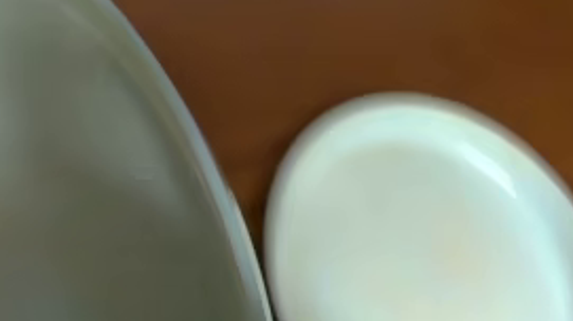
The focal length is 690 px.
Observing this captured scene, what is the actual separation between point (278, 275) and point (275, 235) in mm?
18

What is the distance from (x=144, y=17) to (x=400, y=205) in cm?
16.2

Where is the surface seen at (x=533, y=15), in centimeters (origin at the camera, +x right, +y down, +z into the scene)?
(16.7, -9.8, 46.8)

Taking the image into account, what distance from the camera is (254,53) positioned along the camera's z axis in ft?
1.197

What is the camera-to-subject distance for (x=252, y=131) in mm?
341

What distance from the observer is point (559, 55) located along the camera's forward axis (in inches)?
17.97

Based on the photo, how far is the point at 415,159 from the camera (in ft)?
1.191

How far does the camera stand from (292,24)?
384 millimetres

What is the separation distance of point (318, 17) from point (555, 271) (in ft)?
0.614

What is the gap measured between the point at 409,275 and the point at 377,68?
12.3cm

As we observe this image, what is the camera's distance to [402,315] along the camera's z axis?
0.320m

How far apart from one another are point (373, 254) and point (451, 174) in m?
0.071

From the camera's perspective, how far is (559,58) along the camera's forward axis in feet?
1.494

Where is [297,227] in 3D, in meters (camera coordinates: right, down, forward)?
(0.005, 0.030, 0.318)

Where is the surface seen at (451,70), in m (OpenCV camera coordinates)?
(0.098, -0.054, 0.412)

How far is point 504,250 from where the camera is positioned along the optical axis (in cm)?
35.8

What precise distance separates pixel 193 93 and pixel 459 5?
0.202 metres

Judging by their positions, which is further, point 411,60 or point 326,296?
point 411,60

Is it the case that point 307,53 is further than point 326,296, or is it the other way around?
point 307,53

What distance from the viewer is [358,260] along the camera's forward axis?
32.5 cm
